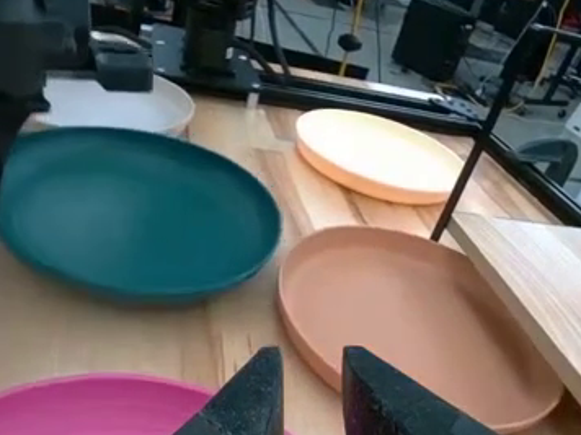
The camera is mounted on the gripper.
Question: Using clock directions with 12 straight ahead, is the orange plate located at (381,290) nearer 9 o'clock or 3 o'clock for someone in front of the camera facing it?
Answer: 9 o'clock

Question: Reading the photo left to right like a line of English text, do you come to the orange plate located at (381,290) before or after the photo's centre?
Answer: after

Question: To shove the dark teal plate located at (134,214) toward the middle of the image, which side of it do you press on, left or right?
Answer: left

